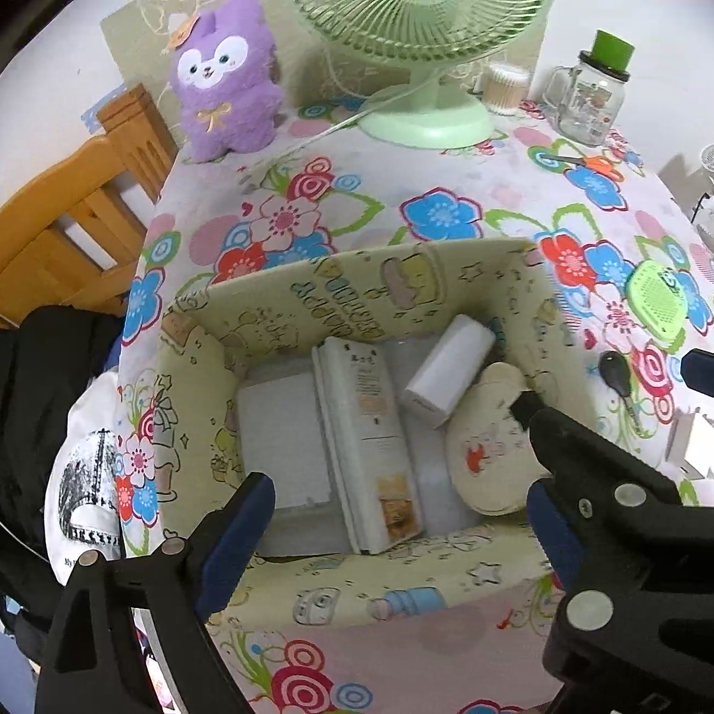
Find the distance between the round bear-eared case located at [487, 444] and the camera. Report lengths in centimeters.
Roughly 17.6 cm.
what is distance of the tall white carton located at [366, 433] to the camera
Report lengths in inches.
Roughly 7.2 in.
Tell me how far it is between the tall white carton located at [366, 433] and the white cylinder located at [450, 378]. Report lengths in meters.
Roughly 0.054 m.
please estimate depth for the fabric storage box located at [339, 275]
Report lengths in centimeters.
Roughly 15.5 cm.
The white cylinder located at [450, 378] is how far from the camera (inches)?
Roughly 7.0 in.
